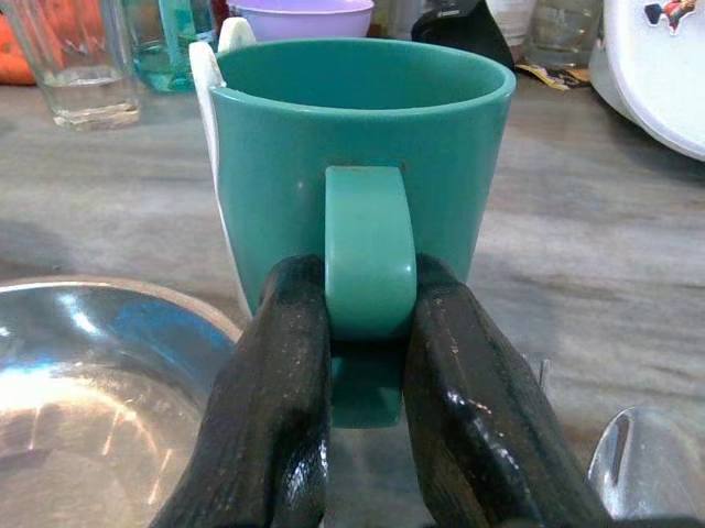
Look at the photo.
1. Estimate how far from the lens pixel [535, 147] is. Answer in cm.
31.8 centimeters.
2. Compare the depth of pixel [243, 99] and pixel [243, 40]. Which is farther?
Pixel [243, 40].
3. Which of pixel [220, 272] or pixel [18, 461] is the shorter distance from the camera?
Pixel [18, 461].
